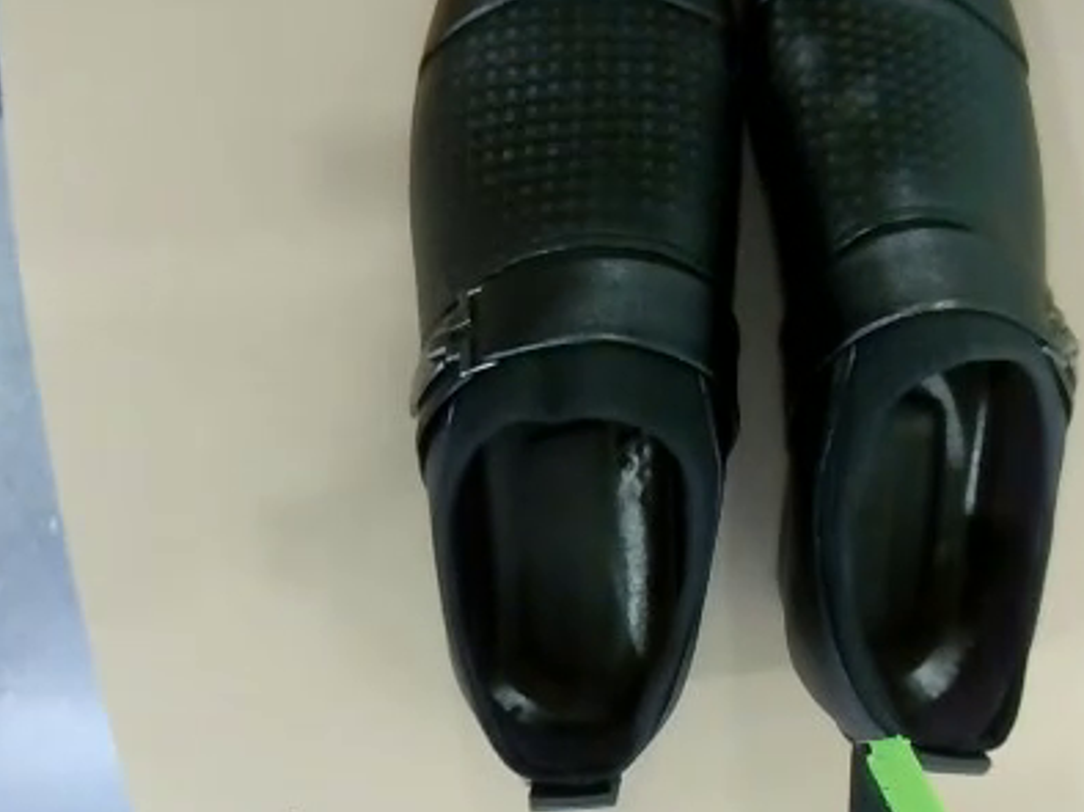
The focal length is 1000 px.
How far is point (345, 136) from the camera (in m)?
0.29
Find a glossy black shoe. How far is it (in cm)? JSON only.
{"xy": [576, 125], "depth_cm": 22.4}
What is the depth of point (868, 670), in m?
0.24
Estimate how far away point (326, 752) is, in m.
0.38
